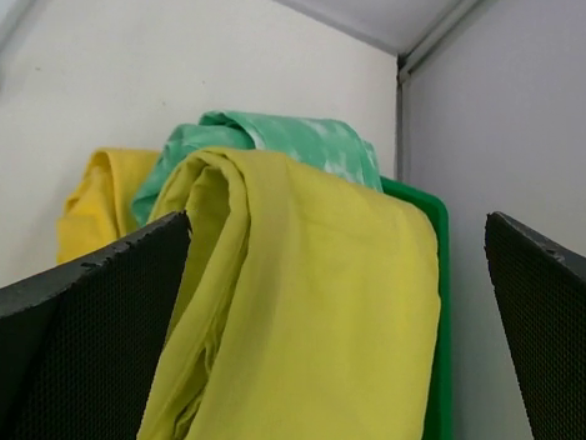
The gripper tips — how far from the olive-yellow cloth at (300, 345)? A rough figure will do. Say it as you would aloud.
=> Fifteen centimetres
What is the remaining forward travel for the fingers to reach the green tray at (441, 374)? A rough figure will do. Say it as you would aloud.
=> Five centimetres
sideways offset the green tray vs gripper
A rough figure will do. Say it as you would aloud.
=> Right nine centimetres
